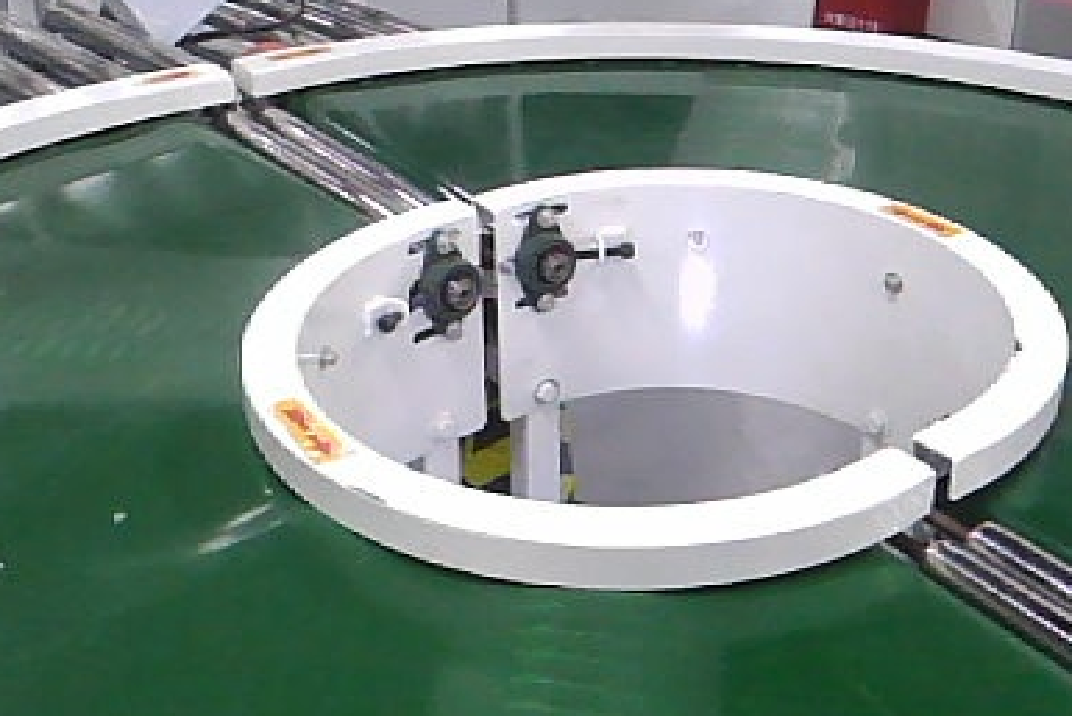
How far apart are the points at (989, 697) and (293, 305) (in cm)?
60.6
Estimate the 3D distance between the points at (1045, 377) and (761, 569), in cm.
29.8
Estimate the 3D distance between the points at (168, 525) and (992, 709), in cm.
53.0
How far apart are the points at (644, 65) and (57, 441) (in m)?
1.011
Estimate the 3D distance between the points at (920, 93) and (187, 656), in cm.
125.2
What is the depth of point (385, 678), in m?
0.761
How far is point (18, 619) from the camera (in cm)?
81.5
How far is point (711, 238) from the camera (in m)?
1.342
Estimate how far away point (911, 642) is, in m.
0.788
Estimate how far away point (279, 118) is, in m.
1.700
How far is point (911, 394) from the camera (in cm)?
126.6
